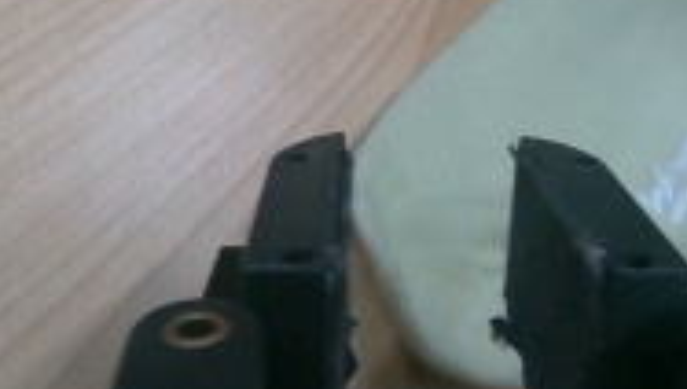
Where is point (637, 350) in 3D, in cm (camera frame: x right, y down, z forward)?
(2.8, 1.5, 7.6)

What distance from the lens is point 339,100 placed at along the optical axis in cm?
16.7

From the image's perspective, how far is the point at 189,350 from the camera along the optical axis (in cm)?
7.0

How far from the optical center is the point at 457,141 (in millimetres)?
162

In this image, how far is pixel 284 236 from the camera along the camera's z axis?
8.2 centimetres

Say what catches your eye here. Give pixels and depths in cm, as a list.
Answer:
- sock (604, 86): 18.5 cm

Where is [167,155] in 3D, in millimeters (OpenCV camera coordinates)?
(-33, -7, 151)

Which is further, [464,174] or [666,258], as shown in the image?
[464,174]

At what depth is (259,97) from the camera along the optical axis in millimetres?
163

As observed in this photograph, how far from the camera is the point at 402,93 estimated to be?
0.546 feet

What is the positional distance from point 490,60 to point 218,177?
7.0 cm

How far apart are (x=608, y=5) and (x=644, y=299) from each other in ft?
0.476

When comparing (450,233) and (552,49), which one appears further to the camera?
(552,49)

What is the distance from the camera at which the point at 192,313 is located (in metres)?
0.075

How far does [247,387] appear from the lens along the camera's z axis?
0.065m

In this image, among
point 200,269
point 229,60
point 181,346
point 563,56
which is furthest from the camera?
point 563,56

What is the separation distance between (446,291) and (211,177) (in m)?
0.049
